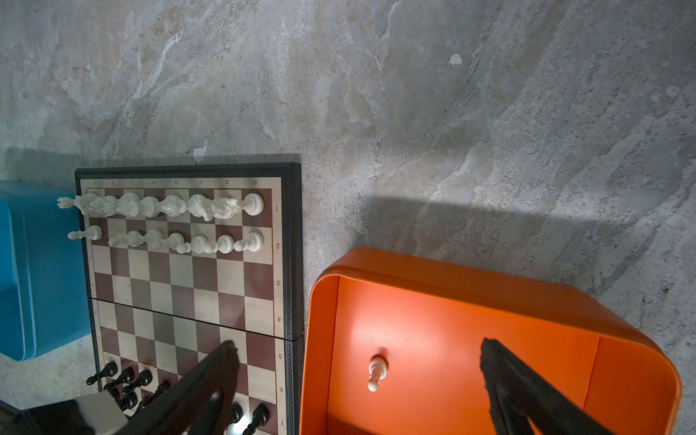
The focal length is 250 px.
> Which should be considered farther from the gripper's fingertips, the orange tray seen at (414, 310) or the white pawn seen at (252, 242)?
the white pawn
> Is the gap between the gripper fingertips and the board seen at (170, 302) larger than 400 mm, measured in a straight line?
no
